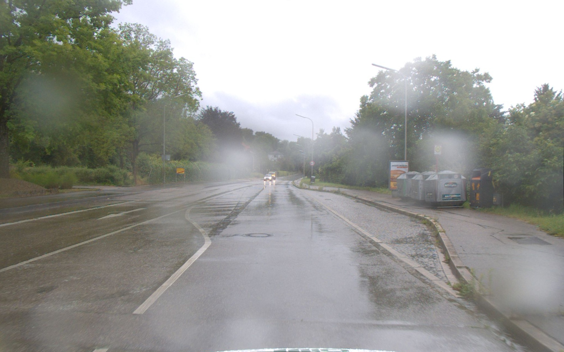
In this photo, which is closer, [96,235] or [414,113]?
[96,235]

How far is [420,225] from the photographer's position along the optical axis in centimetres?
1535

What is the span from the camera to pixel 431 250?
32.8 ft

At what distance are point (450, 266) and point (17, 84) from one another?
26.7 meters

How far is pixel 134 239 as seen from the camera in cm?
1075

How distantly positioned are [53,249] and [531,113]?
62.5 ft

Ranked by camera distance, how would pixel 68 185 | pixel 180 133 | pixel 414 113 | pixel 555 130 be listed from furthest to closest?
pixel 180 133
pixel 414 113
pixel 68 185
pixel 555 130

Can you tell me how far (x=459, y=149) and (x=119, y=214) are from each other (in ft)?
78.5

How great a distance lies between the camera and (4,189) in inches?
923

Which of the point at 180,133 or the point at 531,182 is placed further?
the point at 180,133

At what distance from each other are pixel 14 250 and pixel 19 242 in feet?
3.34

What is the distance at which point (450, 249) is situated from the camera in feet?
31.5

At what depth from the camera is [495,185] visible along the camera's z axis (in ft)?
65.6

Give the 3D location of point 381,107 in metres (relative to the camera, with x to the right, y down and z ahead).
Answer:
(8.65, -5.73, 43.27)

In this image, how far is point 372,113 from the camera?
43.5m

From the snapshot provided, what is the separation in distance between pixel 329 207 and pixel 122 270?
15.6m

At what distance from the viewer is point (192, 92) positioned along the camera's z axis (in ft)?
247

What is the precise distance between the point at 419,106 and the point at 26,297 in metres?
40.1

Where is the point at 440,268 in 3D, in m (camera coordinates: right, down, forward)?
(2.64, 1.56, 8.15)

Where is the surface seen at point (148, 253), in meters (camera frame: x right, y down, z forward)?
(-2.60, 1.44, 8.91)

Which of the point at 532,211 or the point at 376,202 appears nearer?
the point at 532,211

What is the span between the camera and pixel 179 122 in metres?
66.0

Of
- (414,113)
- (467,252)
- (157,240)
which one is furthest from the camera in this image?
(414,113)
